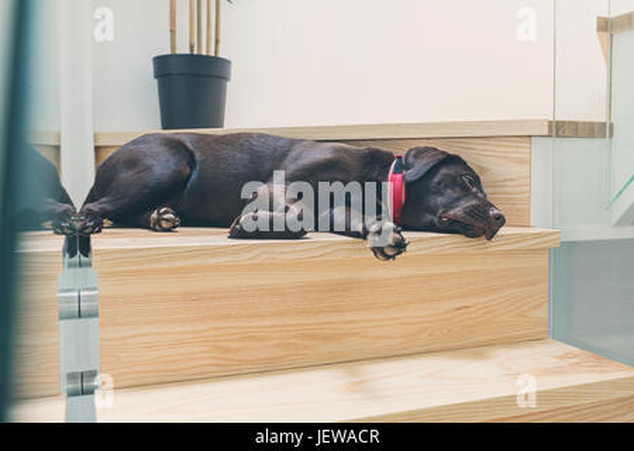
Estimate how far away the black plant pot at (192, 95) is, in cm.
184.6
